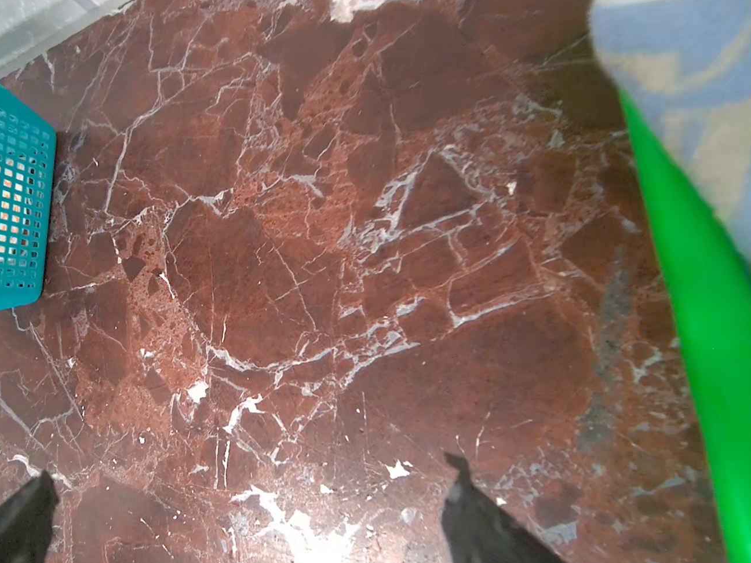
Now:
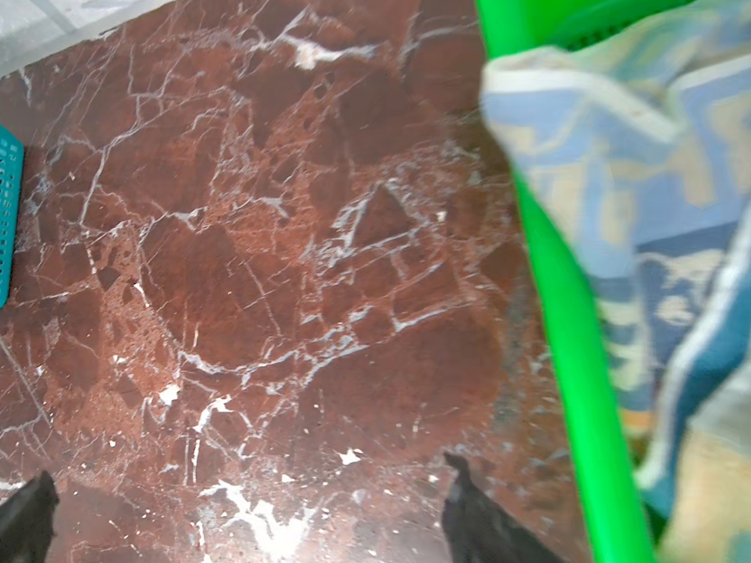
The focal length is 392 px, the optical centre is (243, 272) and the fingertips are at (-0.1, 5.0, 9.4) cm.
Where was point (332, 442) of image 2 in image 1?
[377, 453]
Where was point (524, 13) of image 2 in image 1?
out of view
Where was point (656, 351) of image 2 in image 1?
out of view
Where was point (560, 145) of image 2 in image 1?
[722, 75]
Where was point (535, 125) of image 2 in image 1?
[681, 48]
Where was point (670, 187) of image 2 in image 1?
out of view
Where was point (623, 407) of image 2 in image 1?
out of view
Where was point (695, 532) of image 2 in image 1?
out of view
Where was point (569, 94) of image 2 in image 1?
out of view
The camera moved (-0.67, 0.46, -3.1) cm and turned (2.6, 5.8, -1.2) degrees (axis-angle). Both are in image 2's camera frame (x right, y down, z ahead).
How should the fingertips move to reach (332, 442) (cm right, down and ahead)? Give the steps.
In image 1: (377, 453)
Lens distortion: small
Without the rotation = (377, 453) rotated by (-2.6, -5.8, 1.2) degrees = (333, 472)
Disparity in y = 472 - 442 = 30 px
Pixels from centre = 472 - 272 = 200 px
Depth = (focal length * move down - pixels from centre * move ahead) / disparity = (392 * 0.46 - 200 * (-3.1)) / 30 = (180.32 - (-620)) / 30 = 800.32 / 30 = 26.7 cm
Right of the camera: about 6.1 cm
Down from the camera: about 10.9 cm
From the fingertips = (right, down, depth) - fingertips = (6.1, 10.9, 26.7) - (-0.1, 5.0, 9.4) = (6.2, 5.9, 17.3) cm
Between the fingers? no
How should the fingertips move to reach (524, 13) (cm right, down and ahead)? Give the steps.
In image 1: out of view, so can't triangulate
Depth: about 17.6 cm
Right of the camera: about 12.7 cm
Down from the camera: about -11.0 cm
From the fingertips = (right, down, depth) - fingertips = (12.7, -11.0, 17.6) - (-0.1, 5.0, 9.4) = (12.8, -16.0, 8.2) cm
Between the fingers? no
